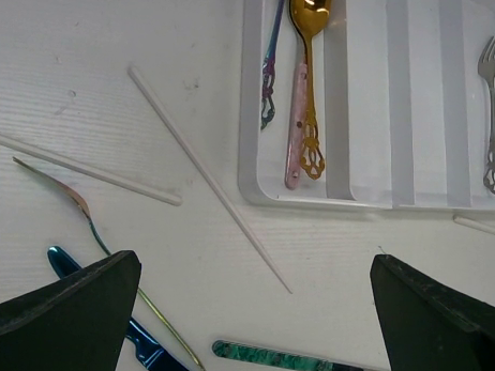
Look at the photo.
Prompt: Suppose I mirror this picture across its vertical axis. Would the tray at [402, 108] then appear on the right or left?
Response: Left

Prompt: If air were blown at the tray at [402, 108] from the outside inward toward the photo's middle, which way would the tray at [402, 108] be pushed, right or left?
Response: Left

